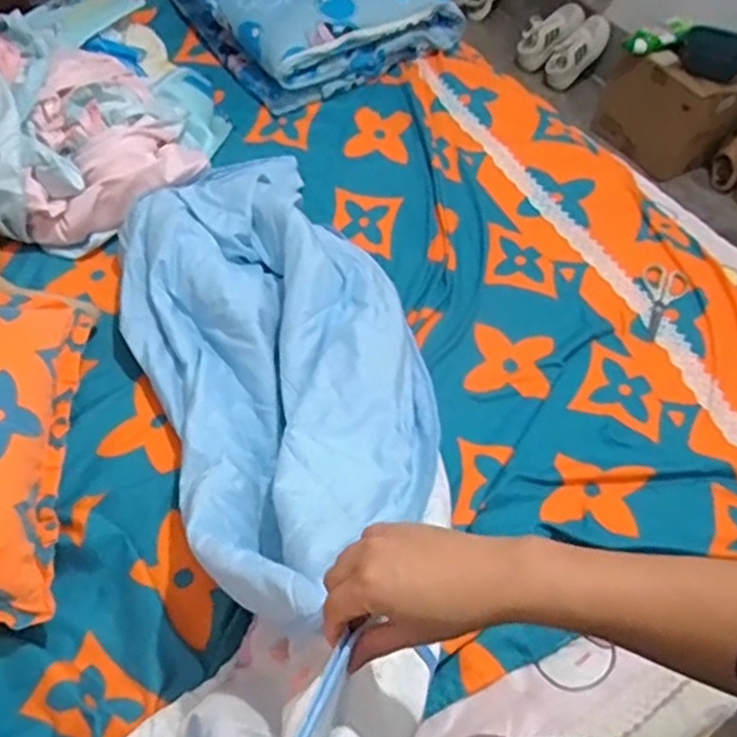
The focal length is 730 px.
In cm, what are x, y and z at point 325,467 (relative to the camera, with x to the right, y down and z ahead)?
(-5.2, 11.7, 86.1)

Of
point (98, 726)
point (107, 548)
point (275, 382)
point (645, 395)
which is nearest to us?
point (98, 726)

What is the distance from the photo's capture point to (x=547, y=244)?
132.0 centimetres

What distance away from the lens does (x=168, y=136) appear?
4.161ft

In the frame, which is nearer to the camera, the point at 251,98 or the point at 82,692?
the point at 82,692

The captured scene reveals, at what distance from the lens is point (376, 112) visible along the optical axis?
1.507m

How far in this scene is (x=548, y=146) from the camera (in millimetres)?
1457

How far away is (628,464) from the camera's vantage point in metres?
1.060

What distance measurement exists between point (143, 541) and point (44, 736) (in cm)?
23.9

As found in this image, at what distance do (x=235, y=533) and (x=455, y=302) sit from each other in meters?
0.590

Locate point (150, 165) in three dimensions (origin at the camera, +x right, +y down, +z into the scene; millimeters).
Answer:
(-363, -338, 1200)

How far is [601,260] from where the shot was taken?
1320mm

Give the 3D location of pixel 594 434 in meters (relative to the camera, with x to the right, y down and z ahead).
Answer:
(0.342, 0.100, 1.114)

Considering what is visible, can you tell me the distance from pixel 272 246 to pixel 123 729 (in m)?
0.700

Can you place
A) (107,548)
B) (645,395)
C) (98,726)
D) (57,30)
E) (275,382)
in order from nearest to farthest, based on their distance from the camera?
(98,726) < (107,548) < (275,382) < (645,395) < (57,30)

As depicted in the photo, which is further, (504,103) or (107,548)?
(504,103)

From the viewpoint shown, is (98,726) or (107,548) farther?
(107,548)

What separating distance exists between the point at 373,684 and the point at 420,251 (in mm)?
861

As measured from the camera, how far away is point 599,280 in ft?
4.242

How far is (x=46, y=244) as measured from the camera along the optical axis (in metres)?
1.200

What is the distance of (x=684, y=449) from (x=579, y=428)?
6.10 inches

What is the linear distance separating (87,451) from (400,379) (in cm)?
45.5

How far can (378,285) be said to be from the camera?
44.84 inches
